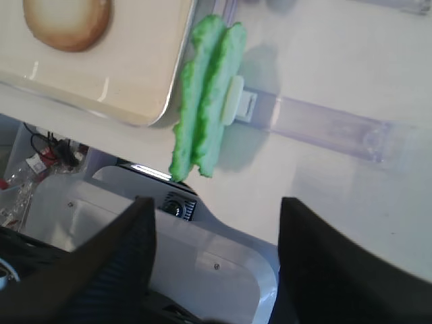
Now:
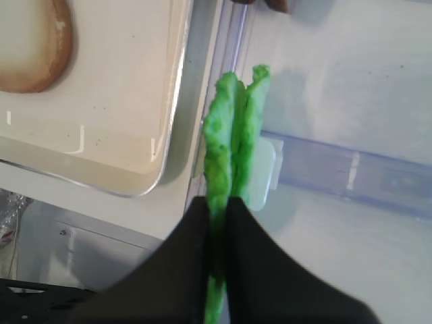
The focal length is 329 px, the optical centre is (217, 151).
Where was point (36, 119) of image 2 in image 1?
[73, 72]
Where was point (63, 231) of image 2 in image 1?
[71, 203]
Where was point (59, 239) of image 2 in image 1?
[66, 210]
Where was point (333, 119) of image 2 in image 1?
[294, 81]
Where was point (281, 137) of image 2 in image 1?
[256, 91]
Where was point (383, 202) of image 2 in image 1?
[328, 145]
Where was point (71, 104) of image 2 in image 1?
[101, 62]
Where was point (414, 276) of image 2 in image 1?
[349, 207]
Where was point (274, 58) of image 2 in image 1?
[255, 34]
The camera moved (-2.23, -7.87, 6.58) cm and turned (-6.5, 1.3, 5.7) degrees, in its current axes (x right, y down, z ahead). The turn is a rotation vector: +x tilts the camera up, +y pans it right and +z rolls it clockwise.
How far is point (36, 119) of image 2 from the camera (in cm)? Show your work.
In image 1: (73, 72)
Lens distortion: small
Without the rotation = (73, 72) rotated by (6.5, -1.3, -5.7) degrees = (50, 46)
Shift in y = 46 - 119 = -73 px
Pixels from centre = 46 - 151 = -105 px
Depth = (focal length * move down - pixels from centre * move ahead) / shift = (329 * (-7.87) - (-105) * 6.58) / (-73) = (-2589.23 - (-690.9)) / (-73) = -1898.33 / (-73) = 26.0 cm
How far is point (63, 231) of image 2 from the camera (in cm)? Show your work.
In image 1: (71, 203)
Lens distortion: small
Without the rotation = (71, 203) rotated by (6.5, -1.3, -5.7) degrees = (68, 180)
Shift in y = 180 - 231 = -51 px
Pixels from centre = 180 - 151 = 29 px
Depth = (focal length * move down - pixels from centre * move ahead) / shift = (329 * (-7.87) - 29 * 6.58) / (-51) = (-2589.23 - 190.82) / (-51) = -2780.05 / (-51) = 54.5 cm
